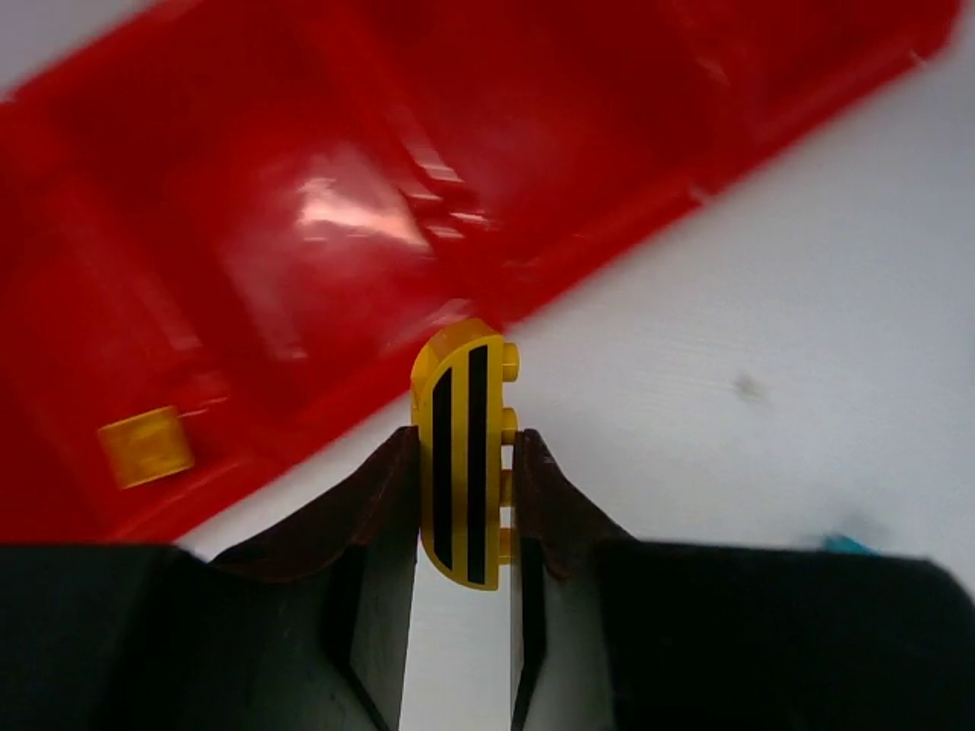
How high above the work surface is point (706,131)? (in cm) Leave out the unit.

6.0

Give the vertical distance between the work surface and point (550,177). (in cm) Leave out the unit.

0.0

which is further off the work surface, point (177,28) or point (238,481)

point (177,28)

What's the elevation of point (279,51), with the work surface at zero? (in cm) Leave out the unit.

5.0

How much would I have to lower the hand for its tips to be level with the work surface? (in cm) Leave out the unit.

15.9

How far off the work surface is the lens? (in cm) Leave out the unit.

30.8

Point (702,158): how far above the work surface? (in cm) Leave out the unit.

5.0

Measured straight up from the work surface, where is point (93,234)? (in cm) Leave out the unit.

7.9

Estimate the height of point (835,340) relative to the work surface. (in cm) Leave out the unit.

0.0

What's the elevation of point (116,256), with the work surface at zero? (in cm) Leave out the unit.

7.8

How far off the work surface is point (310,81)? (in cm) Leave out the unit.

2.0

